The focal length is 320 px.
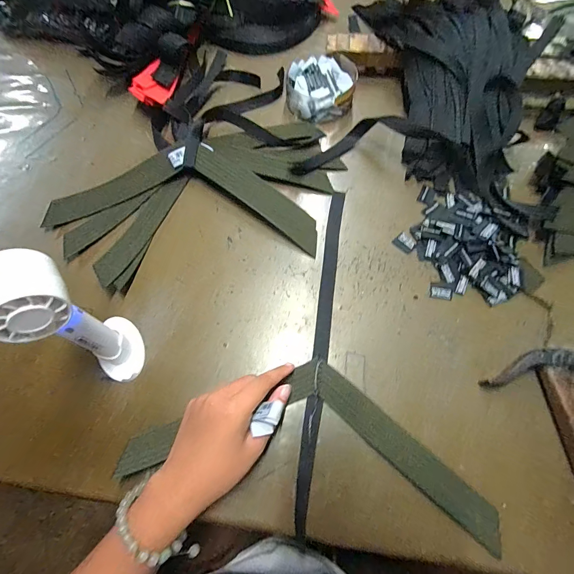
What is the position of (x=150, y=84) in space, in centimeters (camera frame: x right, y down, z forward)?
(-19.3, -28.6, 45.8)

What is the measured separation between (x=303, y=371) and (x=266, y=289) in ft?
0.333

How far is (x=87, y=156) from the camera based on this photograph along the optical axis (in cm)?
45.6

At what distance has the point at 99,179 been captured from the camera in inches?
17.42

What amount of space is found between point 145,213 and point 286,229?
18.2cm

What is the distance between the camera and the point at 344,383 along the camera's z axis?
33.0 centimetres

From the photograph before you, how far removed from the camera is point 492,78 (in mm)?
410

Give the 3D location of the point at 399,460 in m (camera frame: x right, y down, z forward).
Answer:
(0.107, 0.165, 0.307)

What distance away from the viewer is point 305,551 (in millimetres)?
365

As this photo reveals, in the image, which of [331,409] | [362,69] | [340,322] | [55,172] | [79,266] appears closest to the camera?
[331,409]

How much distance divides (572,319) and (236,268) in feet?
1.239

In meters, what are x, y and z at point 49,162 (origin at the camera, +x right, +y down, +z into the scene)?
(-0.329, -0.173, 0.448)

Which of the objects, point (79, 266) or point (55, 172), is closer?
point (79, 266)

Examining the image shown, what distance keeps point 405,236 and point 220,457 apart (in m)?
0.310

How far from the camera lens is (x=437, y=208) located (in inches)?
15.73

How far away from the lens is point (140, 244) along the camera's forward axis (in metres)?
0.396

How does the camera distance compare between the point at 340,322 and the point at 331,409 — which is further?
the point at 340,322

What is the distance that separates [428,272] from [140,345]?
1.102 ft

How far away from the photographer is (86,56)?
504 millimetres

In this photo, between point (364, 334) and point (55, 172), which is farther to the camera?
point (55, 172)

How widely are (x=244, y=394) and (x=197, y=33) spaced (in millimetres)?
544

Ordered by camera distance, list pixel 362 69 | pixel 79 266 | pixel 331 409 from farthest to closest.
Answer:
1. pixel 362 69
2. pixel 79 266
3. pixel 331 409

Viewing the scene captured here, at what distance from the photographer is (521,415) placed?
32.1 cm
